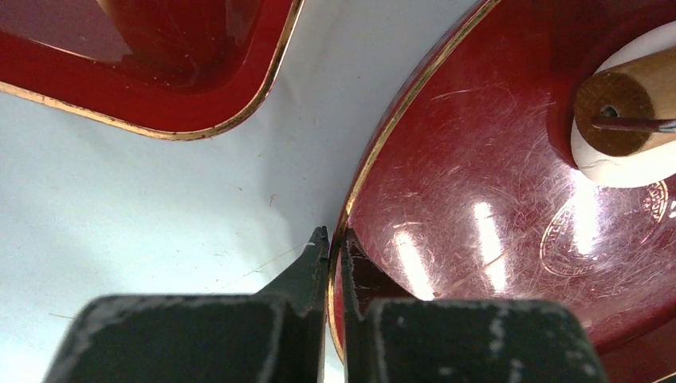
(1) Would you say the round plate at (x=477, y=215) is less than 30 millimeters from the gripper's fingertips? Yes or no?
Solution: no
